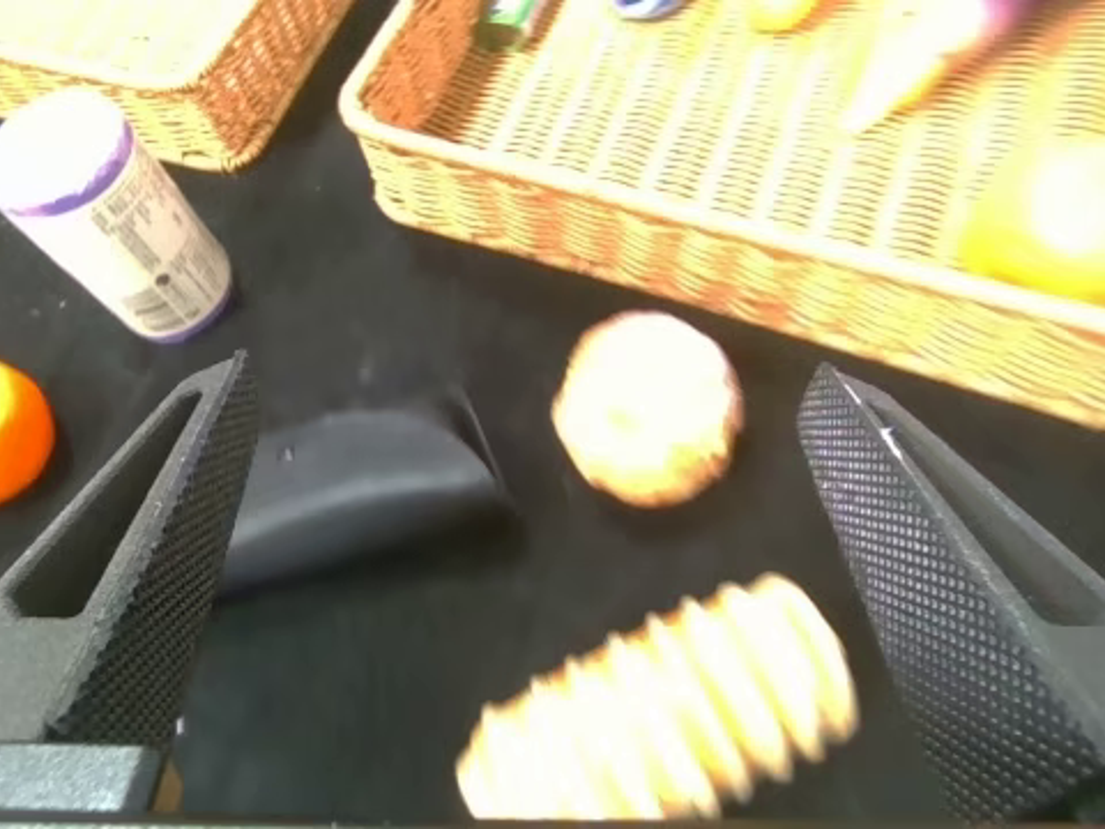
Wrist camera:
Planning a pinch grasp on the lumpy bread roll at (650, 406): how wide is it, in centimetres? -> 7.2
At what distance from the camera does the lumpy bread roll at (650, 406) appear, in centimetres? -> 28.9
